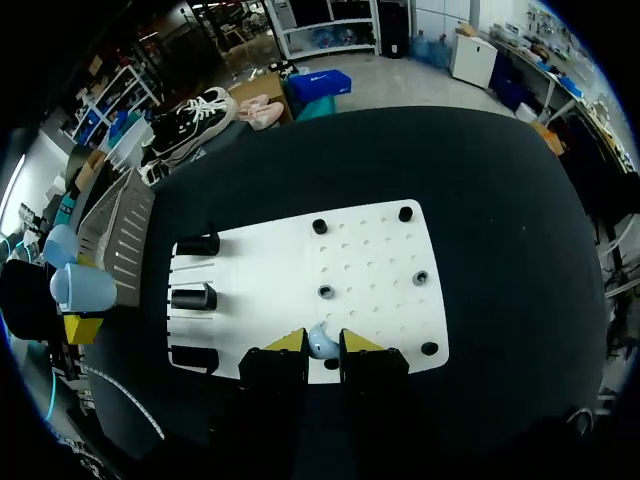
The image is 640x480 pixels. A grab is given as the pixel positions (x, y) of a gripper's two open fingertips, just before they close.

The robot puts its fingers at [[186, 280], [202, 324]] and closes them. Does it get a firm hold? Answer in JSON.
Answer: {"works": true}

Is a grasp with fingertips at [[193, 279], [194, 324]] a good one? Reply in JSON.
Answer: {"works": true}

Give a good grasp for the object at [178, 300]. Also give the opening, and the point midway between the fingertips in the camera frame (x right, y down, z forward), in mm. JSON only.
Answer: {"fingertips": [[203, 281], [203, 321]], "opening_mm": 42, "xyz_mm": [-126, 52, 188]}

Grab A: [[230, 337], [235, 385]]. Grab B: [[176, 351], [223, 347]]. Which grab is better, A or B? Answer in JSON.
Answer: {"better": "B", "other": "misses"}

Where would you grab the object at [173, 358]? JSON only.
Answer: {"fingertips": [[197, 336], [202, 380]]}

